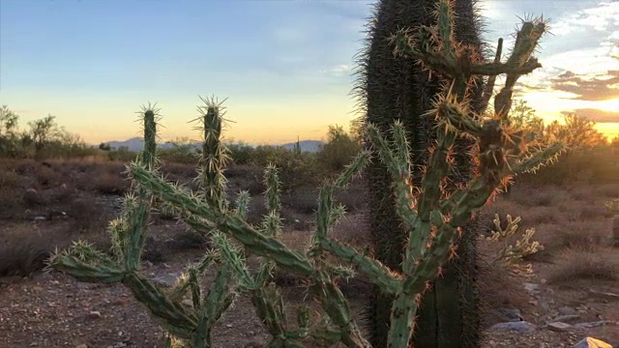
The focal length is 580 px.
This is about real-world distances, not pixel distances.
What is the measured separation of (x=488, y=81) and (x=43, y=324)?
5303 millimetres

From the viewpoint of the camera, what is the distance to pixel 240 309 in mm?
6816

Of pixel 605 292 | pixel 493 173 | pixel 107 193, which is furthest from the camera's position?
pixel 107 193

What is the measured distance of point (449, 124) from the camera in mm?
1979

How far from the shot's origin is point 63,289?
755 centimetres

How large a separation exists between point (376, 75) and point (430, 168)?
2113 mm

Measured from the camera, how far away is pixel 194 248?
10008 mm

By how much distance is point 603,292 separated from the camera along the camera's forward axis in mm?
7996

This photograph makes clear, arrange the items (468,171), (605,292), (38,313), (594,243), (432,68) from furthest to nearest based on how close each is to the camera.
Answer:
(594,243), (605,292), (38,313), (468,171), (432,68)

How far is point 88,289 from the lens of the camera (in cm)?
761

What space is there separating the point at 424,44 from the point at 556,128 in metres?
0.86

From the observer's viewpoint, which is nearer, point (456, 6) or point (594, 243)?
point (456, 6)

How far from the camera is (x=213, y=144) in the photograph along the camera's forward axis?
2289 mm

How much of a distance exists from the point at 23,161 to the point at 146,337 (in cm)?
1639

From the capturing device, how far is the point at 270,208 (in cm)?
364

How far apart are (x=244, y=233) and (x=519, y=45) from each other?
1.39 meters

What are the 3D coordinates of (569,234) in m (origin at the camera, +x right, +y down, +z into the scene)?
(4.99, 1.16, 11.24)

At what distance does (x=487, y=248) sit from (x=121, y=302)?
5567 millimetres

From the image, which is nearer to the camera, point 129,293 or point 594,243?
point 129,293

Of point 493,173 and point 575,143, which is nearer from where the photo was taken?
point 493,173

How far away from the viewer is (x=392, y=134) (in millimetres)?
4109

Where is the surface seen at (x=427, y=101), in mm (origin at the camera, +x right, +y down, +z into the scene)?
(799, -490, 3979)

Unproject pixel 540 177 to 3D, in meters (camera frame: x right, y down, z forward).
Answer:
(8.43, 0.12, 21.38)
